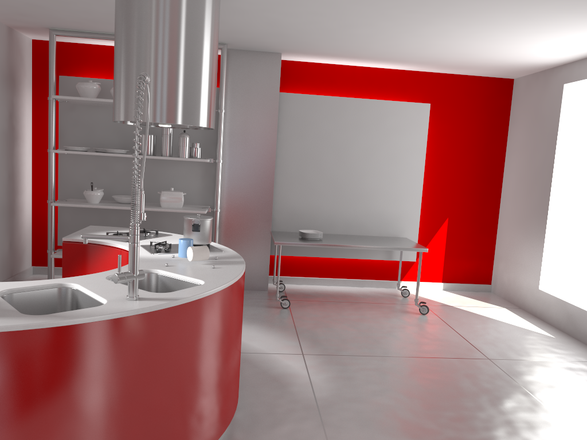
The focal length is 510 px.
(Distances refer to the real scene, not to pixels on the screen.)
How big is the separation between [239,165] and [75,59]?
7.07ft

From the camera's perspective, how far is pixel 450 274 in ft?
20.6

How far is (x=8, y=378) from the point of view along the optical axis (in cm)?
171

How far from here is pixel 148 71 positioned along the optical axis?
2973 mm

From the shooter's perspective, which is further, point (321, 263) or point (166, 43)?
point (321, 263)

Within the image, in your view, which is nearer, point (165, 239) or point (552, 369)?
point (165, 239)

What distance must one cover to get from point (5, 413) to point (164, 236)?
1973 millimetres

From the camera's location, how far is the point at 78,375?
1824mm

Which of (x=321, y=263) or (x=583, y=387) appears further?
(x=321, y=263)

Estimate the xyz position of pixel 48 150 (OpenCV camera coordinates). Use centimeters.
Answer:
(-243, -69, 505)

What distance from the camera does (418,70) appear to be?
588 cm

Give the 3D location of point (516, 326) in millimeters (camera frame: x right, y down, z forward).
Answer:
(2191, 1043, 4988)

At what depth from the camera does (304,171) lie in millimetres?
5653

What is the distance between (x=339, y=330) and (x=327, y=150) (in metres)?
2.08

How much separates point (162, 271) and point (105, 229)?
1.41 m

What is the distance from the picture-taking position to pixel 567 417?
10.4 feet

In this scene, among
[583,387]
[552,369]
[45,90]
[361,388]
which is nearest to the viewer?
[361,388]

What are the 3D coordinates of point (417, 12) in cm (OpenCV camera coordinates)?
(90, -151, 370)

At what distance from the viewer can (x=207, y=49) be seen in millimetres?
3125

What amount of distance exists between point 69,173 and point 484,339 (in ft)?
14.7

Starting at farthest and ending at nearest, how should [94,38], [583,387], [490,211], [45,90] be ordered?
1. [490,211]
2. [45,90]
3. [94,38]
4. [583,387]

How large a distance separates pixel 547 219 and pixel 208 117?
150 inches

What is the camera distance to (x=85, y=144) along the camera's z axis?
17.7 ft
